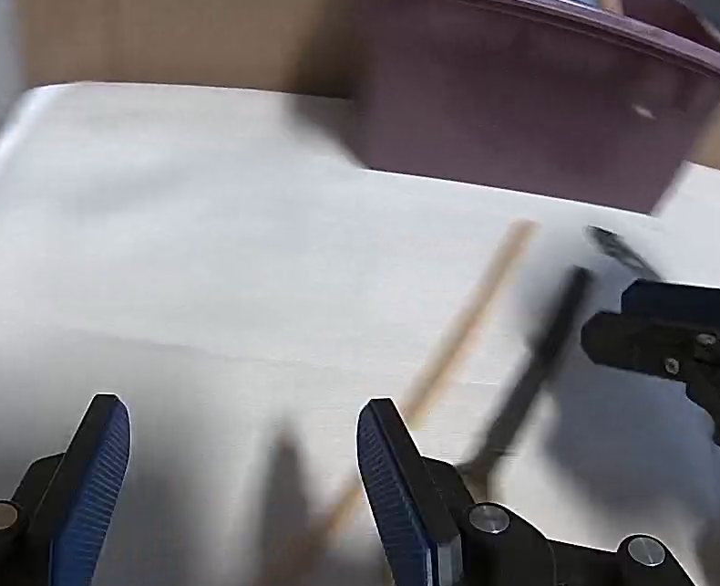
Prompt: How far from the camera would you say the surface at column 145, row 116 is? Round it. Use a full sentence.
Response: The camera is separated from the surface at column 145, row 116 by 25 centimeters.

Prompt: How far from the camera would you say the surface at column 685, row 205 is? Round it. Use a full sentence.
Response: The camera is separated from the surface at column 685, row 205 by 31 centimeters.

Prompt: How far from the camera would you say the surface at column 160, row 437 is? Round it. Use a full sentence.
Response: The camera is separated from the surface at column 160, row 437 by 16 centimeters.

